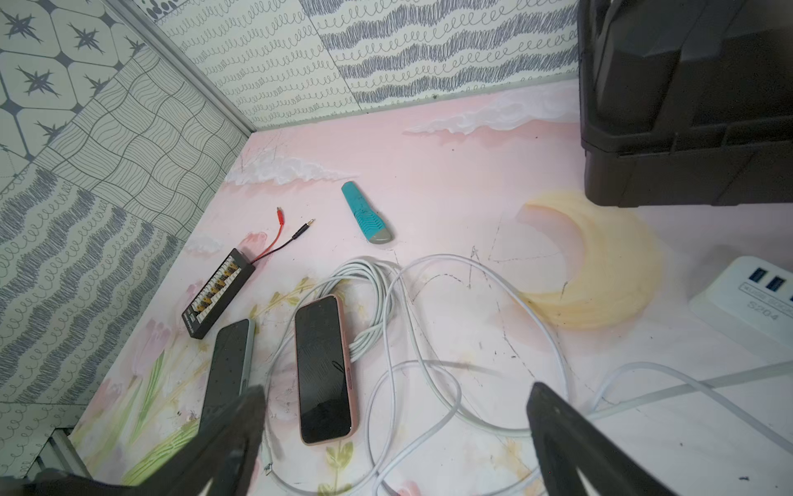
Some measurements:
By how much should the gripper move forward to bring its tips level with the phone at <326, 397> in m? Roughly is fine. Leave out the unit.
0.15
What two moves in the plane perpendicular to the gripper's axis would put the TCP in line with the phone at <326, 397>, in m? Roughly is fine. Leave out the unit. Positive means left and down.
[0.08, 0.20]
